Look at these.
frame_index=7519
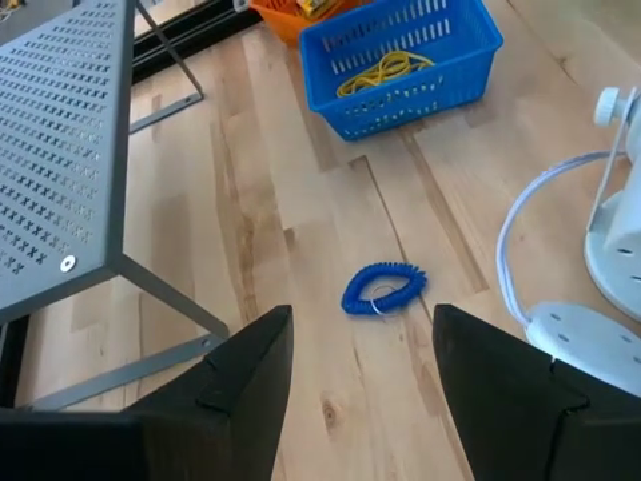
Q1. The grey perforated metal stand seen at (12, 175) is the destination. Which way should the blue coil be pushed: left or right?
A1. Left

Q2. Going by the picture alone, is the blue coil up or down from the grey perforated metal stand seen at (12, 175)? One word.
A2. Down

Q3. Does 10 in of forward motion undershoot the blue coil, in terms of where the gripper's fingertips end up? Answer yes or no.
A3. No

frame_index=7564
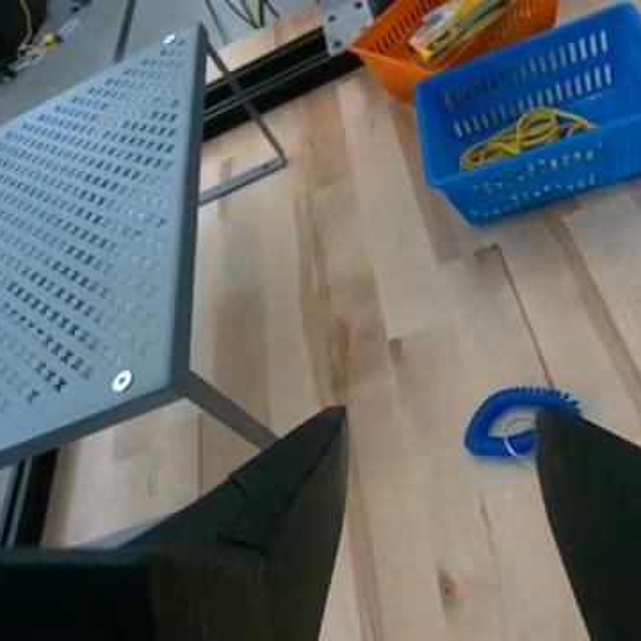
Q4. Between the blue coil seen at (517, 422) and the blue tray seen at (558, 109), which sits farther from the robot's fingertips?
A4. The blue tray

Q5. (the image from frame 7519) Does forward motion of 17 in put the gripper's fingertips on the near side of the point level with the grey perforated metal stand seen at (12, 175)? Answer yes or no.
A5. No

